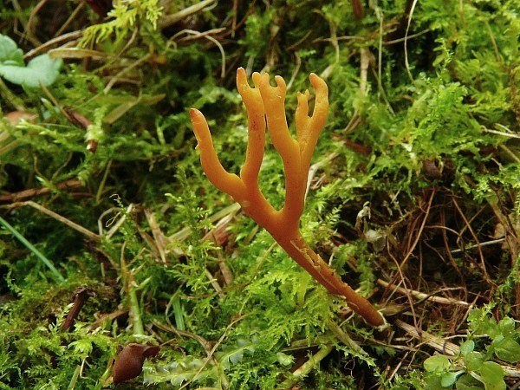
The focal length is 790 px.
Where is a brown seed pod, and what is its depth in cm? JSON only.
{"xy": [132, 361], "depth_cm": 16.0}
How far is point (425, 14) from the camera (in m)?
0.195
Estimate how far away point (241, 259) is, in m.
0.184
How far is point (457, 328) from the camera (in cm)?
16.3
